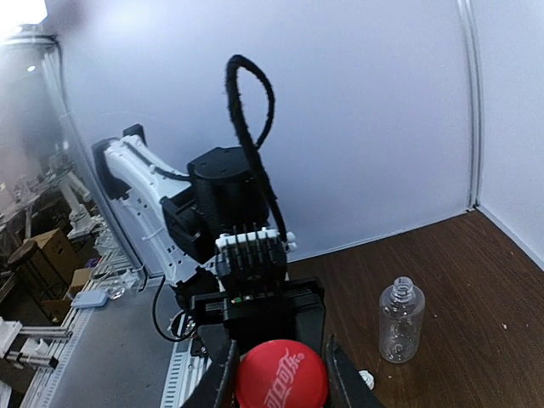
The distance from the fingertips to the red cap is 1.4 cm.
